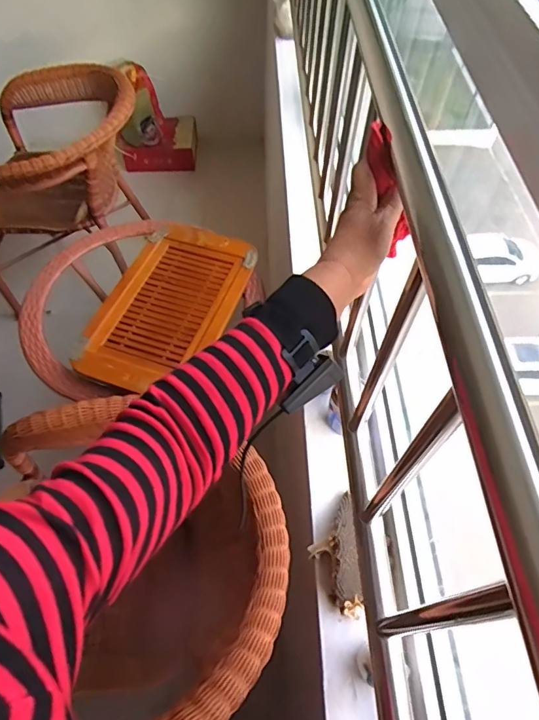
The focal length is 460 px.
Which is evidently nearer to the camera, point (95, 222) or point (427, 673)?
point (427, 673)

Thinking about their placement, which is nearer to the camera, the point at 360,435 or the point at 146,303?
the point at 360,435

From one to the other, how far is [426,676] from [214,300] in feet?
2.816

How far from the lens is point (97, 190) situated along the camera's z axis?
1.537 metres

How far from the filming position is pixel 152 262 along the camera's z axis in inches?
47.74

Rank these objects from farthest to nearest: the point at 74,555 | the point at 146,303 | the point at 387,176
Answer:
1. the point at 146,303
2. the point at 387,176
3. the point at 74,555

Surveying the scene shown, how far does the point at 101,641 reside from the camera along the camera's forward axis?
2.955ft

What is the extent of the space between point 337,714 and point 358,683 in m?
0.049

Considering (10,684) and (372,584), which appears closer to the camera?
(10,684)

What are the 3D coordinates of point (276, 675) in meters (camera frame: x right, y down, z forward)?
(0.021, 0.989, 1.391)

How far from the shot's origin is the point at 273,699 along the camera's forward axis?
136.0 centimetres

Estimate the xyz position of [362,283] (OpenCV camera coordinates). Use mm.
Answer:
(91, -75, 465)

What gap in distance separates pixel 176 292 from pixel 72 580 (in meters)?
0.975

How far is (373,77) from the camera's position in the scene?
1.738ft

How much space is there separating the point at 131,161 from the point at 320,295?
7.947ft

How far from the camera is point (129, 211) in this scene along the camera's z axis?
2001 mm

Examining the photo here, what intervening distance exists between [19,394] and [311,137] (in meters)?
1.391

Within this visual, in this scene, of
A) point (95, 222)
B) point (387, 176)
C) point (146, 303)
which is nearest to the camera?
point (387, 176)

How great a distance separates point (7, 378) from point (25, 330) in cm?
77.0

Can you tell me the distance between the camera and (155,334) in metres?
1.102

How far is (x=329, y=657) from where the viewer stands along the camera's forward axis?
0.654m

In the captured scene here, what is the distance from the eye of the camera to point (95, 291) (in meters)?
1.400

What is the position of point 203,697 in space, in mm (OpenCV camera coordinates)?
(-90, 458, 596)
